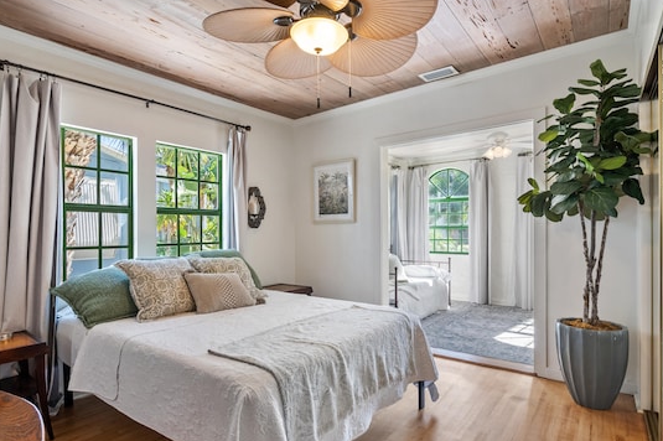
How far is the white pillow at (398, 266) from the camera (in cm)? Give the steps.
Edge pixels: (390, 253), (401, 282)
Real size ~ 40.0 cm
Apparent size = sqrt((401 - 390)**2 + (282 - 253)**2) = 31 px
Focal length ~ 390 px
Depth = focal length * real size / apparent size = 390 * 40.0 / 31 = 503.2 cm
